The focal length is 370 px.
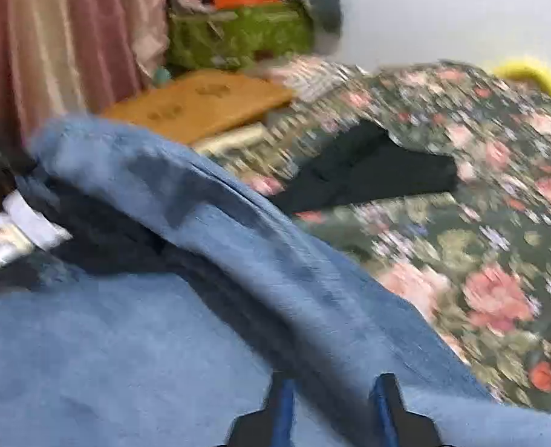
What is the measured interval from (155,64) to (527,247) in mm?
1782

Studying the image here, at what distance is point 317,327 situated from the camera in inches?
5.82

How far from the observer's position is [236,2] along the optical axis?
1.33m

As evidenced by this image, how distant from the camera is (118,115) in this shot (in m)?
0.79

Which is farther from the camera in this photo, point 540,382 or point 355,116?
point 355,116

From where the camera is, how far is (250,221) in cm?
18.8

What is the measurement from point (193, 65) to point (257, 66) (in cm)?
76.3

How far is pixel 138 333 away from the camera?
187 mm

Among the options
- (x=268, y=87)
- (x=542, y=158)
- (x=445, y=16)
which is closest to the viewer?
(x=542, y=158)

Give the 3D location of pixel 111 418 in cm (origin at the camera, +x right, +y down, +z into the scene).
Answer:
(-8.0, 8.5, 14.4)

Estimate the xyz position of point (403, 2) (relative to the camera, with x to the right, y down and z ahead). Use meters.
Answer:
(0.480, -0.957, 1.307)

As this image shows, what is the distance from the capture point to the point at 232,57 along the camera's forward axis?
149.7cm

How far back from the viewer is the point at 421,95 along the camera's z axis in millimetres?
625

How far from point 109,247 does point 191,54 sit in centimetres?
167.8

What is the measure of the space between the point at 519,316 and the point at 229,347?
0.23 m

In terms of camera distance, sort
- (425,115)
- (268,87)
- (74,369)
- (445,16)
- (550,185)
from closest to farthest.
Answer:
(74,369) < (550,185) < (425,115) < (268,87) < (445,16)

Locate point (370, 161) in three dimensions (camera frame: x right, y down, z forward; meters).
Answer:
(0.134, -0.092, 0.526)

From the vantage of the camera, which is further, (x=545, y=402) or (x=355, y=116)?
(x=355, y=116)

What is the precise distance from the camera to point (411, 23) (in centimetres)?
133.7

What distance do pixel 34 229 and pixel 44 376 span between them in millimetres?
608

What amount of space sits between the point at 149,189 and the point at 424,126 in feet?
1.72

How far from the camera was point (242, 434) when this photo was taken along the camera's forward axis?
3.18 inches

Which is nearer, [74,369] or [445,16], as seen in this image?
[74,369]
